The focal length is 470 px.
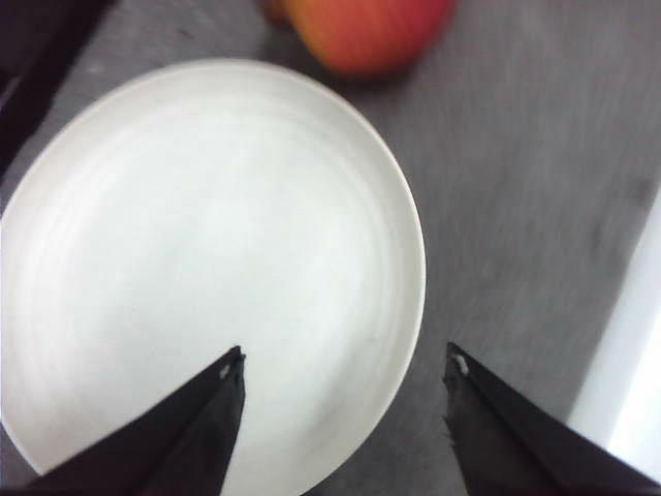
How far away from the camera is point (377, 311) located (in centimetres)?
21.1

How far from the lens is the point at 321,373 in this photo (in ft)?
0.695

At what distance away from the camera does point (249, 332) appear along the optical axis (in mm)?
221

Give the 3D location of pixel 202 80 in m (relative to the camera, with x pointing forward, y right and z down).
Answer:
(0.239, -0.071, -0.085)

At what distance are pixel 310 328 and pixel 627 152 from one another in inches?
6.69

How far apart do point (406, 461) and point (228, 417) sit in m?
0.124

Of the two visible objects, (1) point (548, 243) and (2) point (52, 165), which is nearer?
(1) point (548, 243)

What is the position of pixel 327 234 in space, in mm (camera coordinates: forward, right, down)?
(226, -8, -6)

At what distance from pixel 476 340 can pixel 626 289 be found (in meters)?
0.068

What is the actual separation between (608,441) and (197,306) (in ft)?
0.620

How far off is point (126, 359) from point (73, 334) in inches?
1.17

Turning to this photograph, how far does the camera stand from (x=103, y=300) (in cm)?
23.5

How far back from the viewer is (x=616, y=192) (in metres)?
0.218

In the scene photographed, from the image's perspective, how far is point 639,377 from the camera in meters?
0.196

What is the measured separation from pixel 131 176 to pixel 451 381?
206mm

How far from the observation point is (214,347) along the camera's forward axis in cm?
22.2

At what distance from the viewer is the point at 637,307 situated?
0.670 feet

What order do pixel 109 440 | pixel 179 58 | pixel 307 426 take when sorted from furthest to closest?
pixel 179 58, pixel 307 426, pixel 109 440

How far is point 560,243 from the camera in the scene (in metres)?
0.216

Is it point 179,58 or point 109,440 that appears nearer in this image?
point 109,440

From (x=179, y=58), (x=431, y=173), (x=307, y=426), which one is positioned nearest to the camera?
(x=307, y=426)

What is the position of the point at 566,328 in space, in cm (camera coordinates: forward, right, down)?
(20.7, 9.8, 3.5)
